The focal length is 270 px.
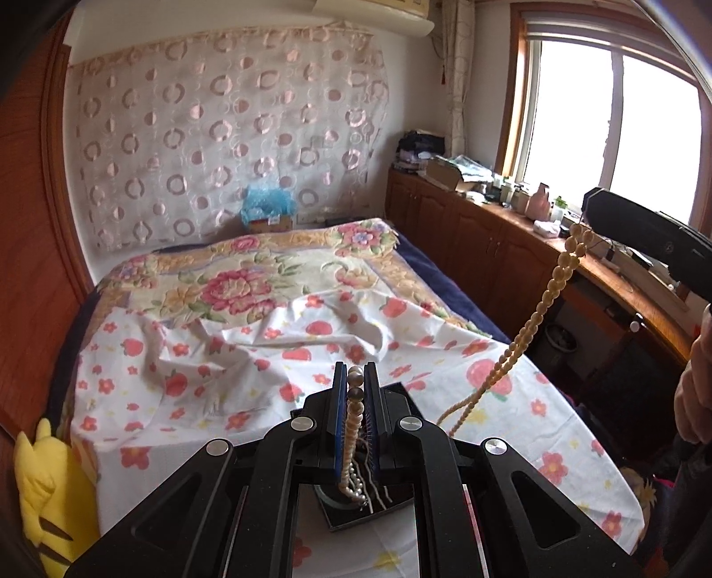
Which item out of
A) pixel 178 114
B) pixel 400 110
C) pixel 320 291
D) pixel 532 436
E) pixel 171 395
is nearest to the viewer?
pixel 532 436

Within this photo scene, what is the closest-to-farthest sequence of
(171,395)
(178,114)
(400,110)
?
(171,395) < (178,114) < (400,110)

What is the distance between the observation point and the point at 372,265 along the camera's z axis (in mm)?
1167

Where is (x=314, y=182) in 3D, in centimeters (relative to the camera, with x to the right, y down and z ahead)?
(-30.1, -88.1, 185.7)

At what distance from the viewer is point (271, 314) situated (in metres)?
0.830

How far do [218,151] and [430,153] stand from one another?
150.9cm

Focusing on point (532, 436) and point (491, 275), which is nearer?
point (532, 436)

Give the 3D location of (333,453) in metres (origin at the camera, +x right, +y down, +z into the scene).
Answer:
(-0.006, 0.044, 0.071)

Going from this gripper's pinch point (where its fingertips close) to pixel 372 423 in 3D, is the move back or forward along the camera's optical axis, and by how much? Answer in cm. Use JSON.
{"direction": "back", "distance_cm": 4.8}

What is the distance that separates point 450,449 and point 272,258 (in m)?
1.159

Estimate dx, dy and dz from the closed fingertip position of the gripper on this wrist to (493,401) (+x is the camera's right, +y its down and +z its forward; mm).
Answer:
(200, 110, 212)

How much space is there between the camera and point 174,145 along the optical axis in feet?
4.105

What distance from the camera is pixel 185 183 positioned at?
1.441 meters

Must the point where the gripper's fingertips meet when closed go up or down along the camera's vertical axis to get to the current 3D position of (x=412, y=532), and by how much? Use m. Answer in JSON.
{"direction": "down", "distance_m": 0.202}

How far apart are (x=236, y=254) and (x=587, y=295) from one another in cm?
161.5

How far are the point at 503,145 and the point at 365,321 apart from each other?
1638 millimetres

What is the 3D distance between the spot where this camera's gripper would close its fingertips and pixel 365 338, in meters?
0.660

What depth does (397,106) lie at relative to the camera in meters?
1.719

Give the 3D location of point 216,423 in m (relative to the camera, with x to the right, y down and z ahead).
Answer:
(-0.286, 0.249, 0.470)

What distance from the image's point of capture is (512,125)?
1.348 meters

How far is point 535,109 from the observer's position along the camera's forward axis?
1232 millimetres

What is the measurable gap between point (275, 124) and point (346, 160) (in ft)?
1.965

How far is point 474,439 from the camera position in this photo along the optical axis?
29.5cm

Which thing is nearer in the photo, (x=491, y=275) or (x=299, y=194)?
(x=491, y=275)

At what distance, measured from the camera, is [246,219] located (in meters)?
1.701

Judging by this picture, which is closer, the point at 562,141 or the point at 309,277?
the point at 309,277

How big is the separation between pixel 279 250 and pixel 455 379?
1000mm
